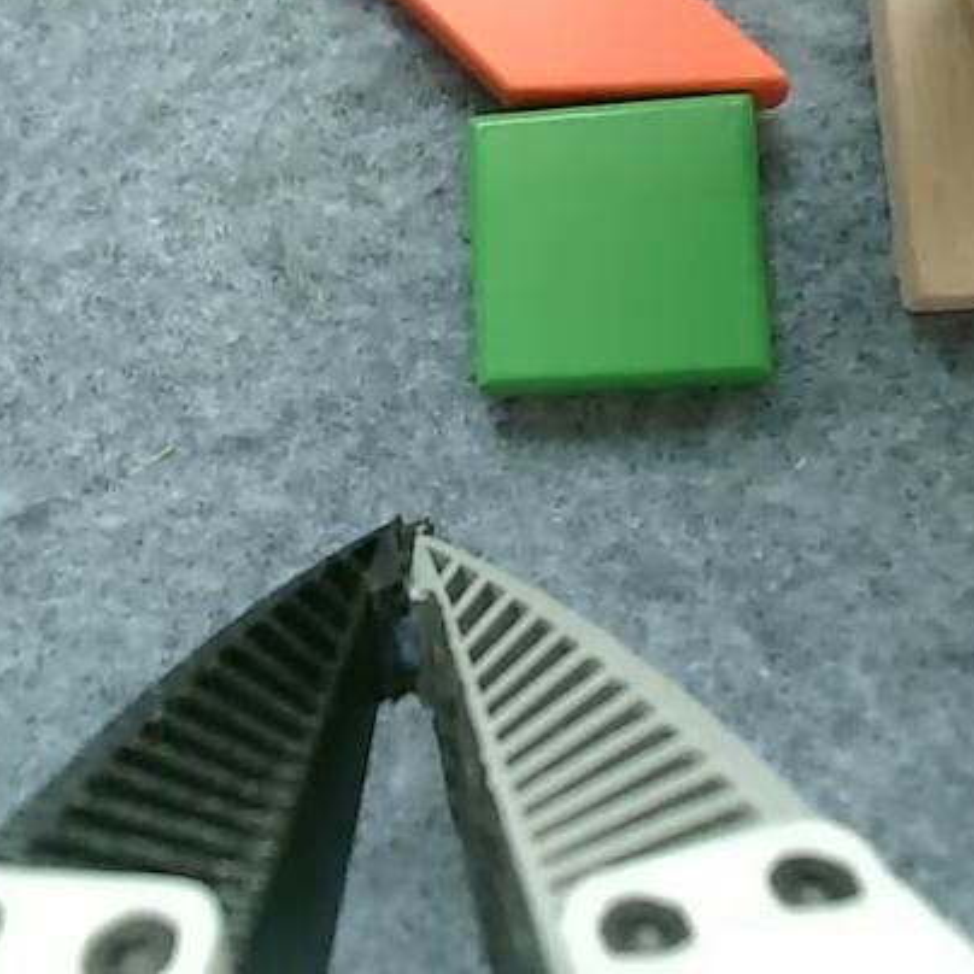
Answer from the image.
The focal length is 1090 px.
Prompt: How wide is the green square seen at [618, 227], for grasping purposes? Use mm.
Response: 34 mm wide.

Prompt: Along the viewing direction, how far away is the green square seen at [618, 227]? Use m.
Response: Roughly 0.130 m.

